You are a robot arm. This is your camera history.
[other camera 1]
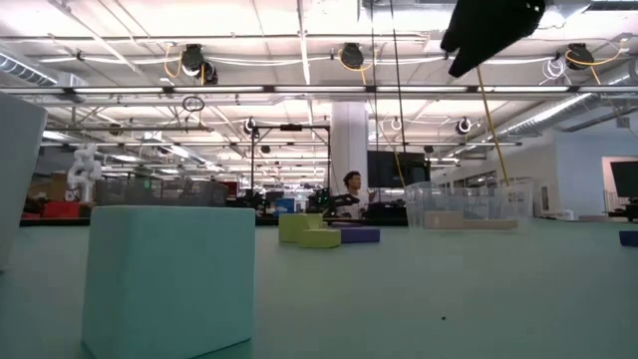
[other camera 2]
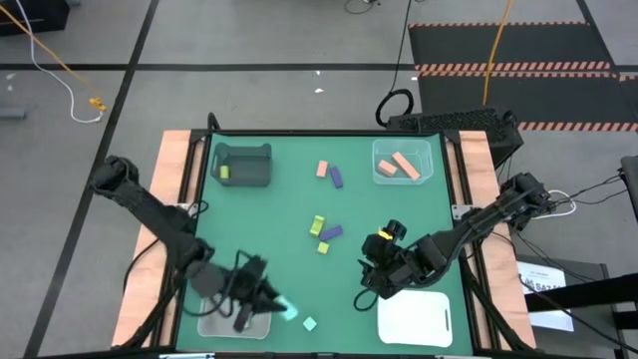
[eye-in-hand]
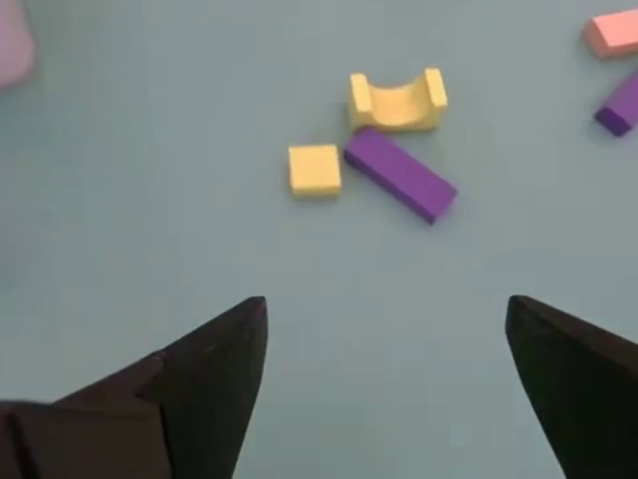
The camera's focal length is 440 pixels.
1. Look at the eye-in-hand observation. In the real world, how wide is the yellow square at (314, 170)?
3.2 cm
